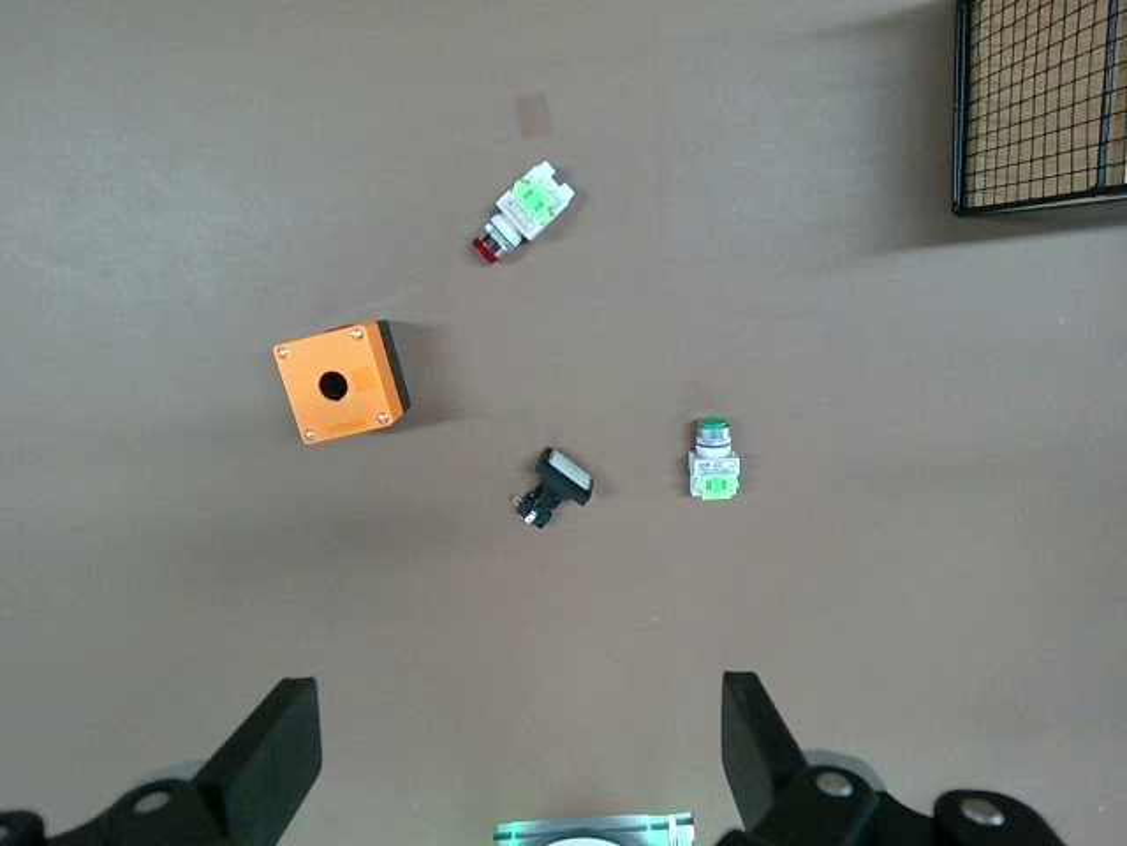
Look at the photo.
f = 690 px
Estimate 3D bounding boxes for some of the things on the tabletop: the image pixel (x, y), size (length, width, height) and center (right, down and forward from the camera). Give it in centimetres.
1. orange box: [347, 379]; [8.0, 7.7, 6.5]; [-16.4, -3.6, 53.6] cm

